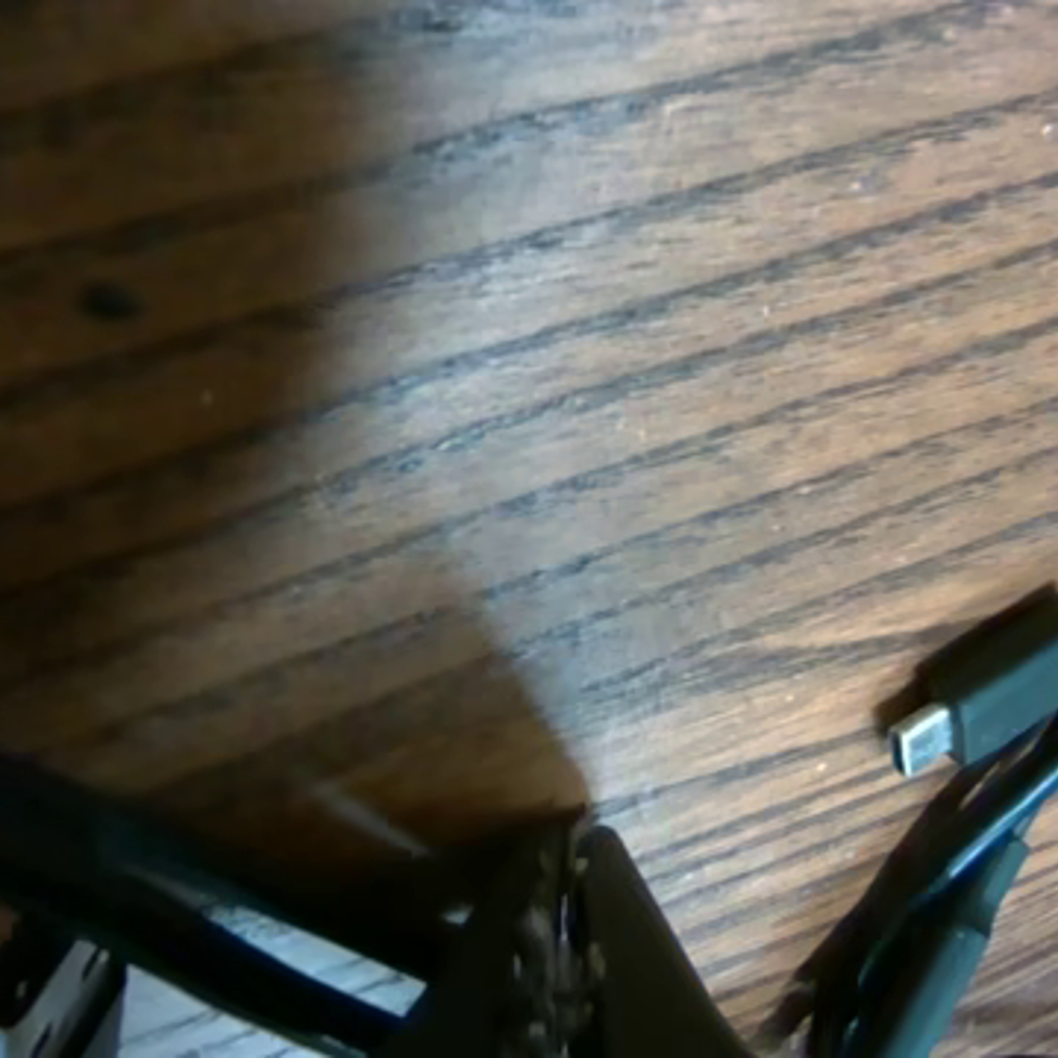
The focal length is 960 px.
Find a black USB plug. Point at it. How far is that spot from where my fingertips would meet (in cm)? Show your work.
Where the fingertips would meet: pixel (568, 869), depth ~ 9.5 cm
Black USB plug: pixel (1030, 659), depth ~ 10.5 cm
Forward = object depth - fingertip depth = 10.5 - 9.5 = 1.0 cm
Right of the fingertips ~ 5.1 cm
Down from the fingertips ~ -1.9 cm
Distance = sqrt(forward**2 + right**2 + down**2) = sqrt(1.0**2 + 5.1**2 + (-1.9)**2) = 5.5 cm
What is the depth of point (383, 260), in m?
0.067
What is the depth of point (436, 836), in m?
0.089
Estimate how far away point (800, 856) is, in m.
0.111
